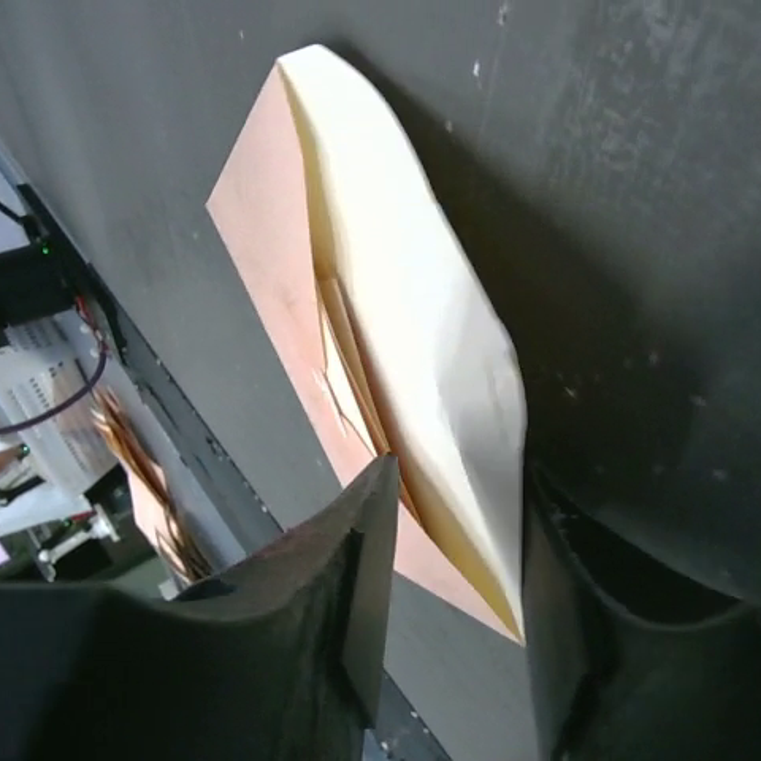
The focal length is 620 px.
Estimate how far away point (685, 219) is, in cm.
9.0
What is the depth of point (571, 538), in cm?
10.2
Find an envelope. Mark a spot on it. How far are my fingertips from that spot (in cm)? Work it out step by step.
Where the fingertips would meet: at (458, 470), depth ~ 14.9 cm
Envelope: at (384, 328), depth ~ 14.7 cm
Forward = object depth - fingertip depth = 14.7 - 14.9 = -0.2 cm
Right of the fingertips ~ -1.7 cm
Down from the fingertips ~ -3.4 cm
Total distance = sqrt(forward**2 + right**2 + down**2) = sqrt((-0.2)**2 + (-1.7)**2 + (-3.4)**2) = 3.8 cm
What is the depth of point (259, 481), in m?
0.380
